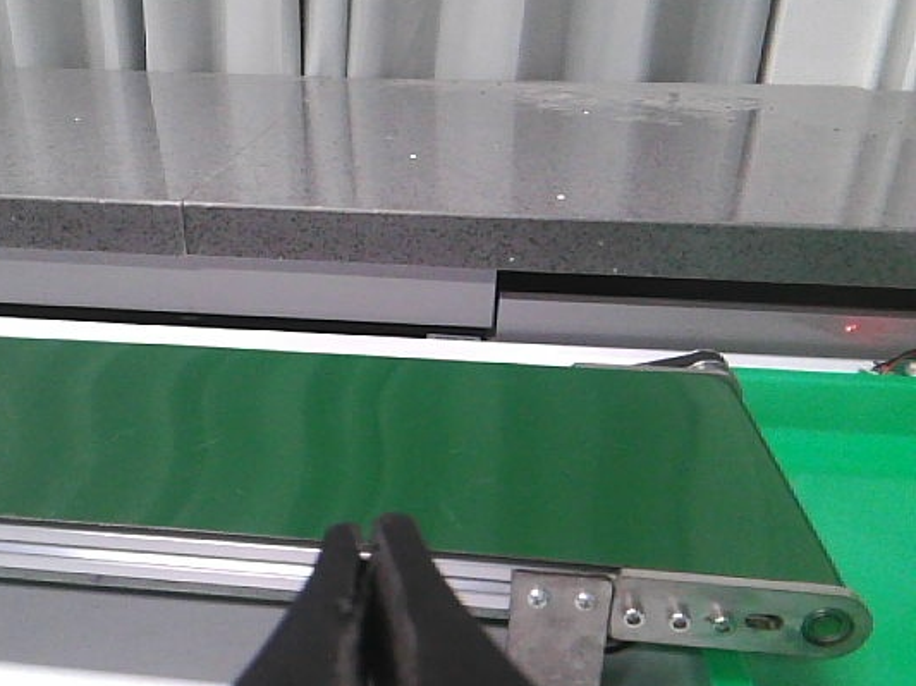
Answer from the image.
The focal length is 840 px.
I'd like the distance from the camera to the metal bracket. (Unit: inches)
11.6 inches
In the camera's picture, would you move the gripper up or down to point at the metal bracket?
Down
Right or left: which way to slide the gripper toward the metal bracket?
Right
